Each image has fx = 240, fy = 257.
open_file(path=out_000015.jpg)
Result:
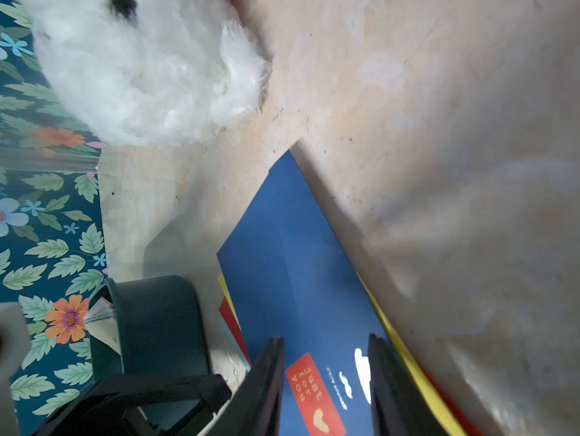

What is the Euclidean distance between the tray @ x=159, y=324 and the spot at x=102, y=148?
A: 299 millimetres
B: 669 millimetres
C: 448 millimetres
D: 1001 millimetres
B
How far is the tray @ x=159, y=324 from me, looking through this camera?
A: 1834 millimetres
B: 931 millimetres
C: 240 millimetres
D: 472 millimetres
C
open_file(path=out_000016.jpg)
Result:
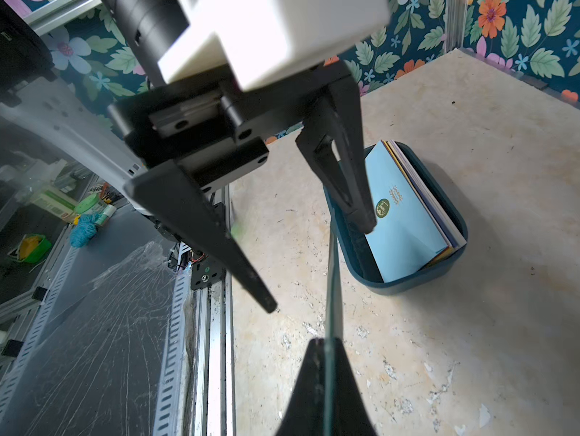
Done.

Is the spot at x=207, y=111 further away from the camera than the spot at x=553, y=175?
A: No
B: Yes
A
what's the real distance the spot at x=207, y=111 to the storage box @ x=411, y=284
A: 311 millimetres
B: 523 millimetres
A
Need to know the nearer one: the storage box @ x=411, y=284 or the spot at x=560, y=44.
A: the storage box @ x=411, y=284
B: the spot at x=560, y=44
A
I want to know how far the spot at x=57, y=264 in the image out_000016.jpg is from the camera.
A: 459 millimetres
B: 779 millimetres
B
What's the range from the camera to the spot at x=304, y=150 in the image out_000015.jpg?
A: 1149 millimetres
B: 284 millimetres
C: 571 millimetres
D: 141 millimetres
D
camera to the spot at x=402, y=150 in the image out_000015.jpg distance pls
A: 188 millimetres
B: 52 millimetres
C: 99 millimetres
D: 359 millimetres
C
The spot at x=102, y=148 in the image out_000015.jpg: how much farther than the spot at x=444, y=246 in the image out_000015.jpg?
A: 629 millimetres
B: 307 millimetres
A
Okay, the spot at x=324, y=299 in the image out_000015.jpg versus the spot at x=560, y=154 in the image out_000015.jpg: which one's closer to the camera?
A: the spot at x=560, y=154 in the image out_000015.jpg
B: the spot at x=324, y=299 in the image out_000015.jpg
A
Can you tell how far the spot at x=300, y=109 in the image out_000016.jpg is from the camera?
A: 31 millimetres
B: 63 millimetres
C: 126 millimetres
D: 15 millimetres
C
